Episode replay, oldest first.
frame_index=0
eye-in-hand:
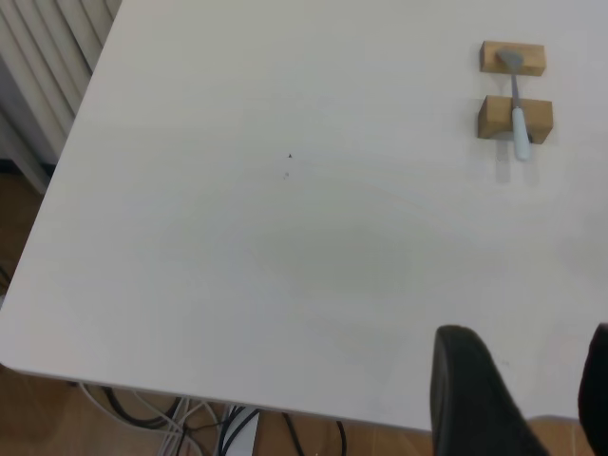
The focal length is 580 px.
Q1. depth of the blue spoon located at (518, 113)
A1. About 53.1 cm.

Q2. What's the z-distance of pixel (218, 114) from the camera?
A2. Close to 58.3 cm.

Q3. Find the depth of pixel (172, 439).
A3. The camera is 129.6 cm from pixel (172, 439).

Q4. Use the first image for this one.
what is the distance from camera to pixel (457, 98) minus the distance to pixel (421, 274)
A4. I'd say 8.4 cm.

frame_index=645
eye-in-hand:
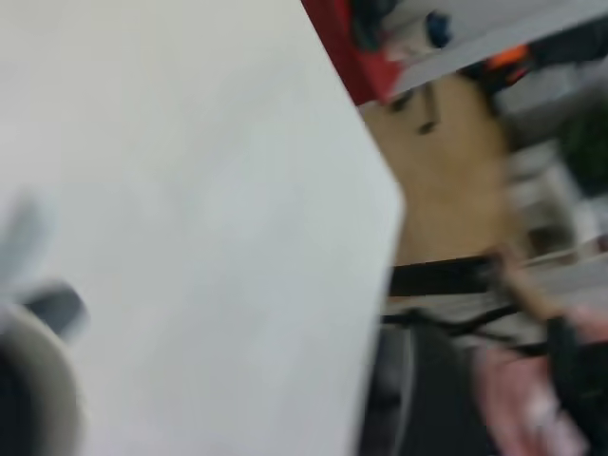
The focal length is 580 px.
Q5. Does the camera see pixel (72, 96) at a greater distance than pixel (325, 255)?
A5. No

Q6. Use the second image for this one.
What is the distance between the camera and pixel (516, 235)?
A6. Somewhere near 439.8 cm.

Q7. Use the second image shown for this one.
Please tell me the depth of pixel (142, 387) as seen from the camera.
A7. Depth: 35.0 cm.

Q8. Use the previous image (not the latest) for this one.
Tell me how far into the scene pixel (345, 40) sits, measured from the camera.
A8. Maybe 62.3 cm.

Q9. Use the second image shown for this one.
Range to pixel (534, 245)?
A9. That's 436.2 cm.

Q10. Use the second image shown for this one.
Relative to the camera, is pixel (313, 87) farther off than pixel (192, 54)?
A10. Yes

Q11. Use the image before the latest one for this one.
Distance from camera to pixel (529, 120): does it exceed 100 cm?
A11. No

